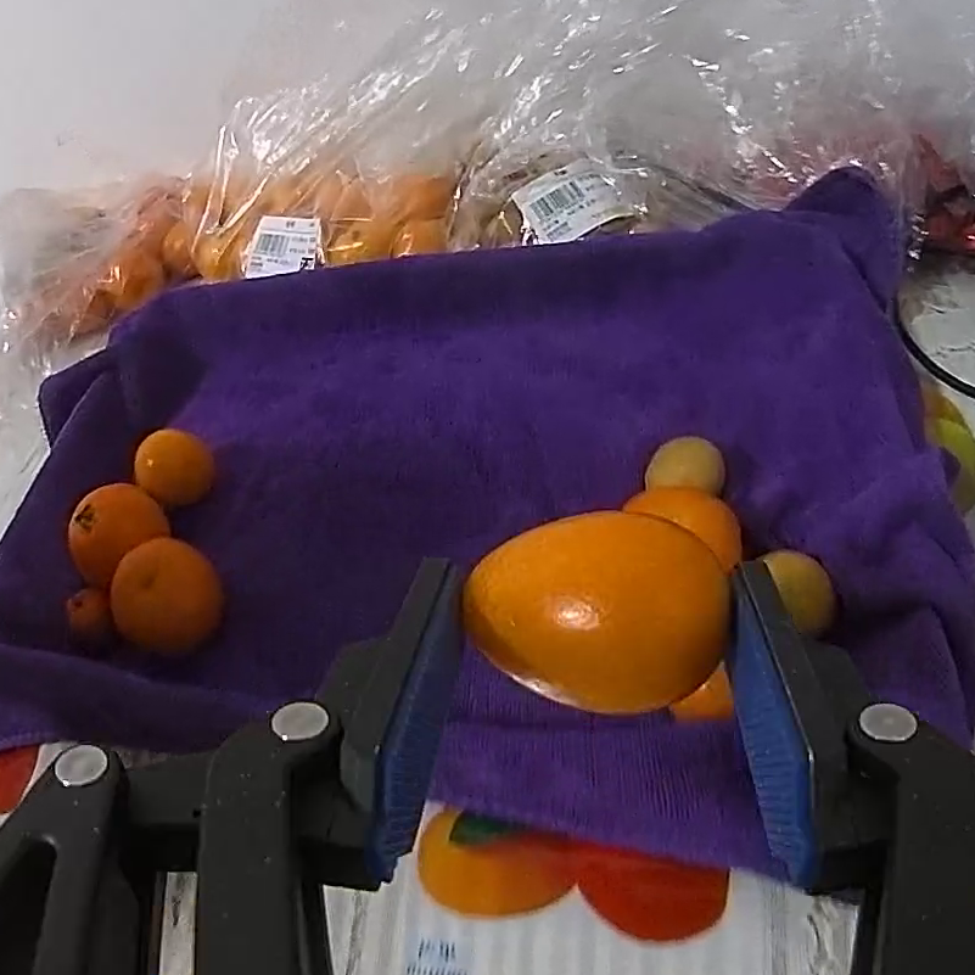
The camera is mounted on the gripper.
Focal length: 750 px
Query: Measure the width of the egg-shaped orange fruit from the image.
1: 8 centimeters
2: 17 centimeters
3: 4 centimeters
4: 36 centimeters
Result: 3
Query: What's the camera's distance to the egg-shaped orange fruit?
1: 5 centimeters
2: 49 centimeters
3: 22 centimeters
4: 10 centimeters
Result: 4
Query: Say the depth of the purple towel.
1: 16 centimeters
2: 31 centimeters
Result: 2
